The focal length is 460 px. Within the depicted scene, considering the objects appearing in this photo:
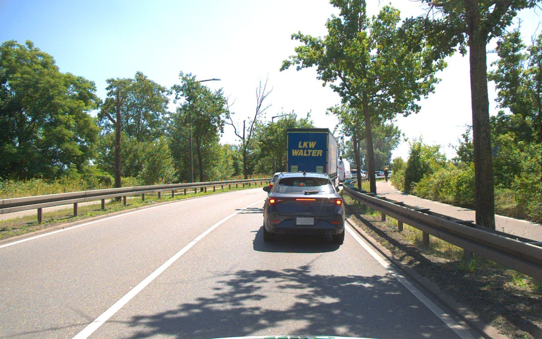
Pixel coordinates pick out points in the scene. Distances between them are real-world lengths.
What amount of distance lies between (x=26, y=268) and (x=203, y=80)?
3259cm

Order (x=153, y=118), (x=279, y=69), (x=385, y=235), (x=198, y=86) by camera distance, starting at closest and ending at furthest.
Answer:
1. (x=385, y=235)
2. (x=279, y=69)
3. (x=198, y=86)
4. (x=153, y=118)

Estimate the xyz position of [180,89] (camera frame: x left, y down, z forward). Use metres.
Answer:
(6.51, -5.06, 31.30)

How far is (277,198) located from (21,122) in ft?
105

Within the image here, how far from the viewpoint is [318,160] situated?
2766cm

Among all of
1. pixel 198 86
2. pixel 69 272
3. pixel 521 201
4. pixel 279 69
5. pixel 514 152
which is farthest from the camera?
pixel 198 86

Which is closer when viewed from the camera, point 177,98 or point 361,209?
point 361,209

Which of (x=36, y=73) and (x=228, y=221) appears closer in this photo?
(x=228, y=221)

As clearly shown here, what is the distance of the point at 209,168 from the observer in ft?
150

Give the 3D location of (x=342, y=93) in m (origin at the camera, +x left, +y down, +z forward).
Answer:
(-2.89, -3.01, 19.63)

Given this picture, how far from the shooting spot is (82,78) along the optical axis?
37734 millimetres

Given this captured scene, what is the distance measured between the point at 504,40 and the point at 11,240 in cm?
999

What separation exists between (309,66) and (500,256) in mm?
15907

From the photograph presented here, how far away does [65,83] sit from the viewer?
3598cm

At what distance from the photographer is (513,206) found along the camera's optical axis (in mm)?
12665

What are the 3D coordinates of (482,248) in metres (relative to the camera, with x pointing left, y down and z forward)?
(-2.48, 0.93, 5.47)

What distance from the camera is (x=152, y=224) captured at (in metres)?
12.5

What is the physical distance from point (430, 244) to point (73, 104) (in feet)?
107

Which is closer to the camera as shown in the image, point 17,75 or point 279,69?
point 279,69

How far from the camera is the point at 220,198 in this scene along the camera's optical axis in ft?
82.2

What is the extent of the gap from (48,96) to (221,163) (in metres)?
21.0

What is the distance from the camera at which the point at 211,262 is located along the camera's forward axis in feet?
24.7

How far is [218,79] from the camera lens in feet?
126
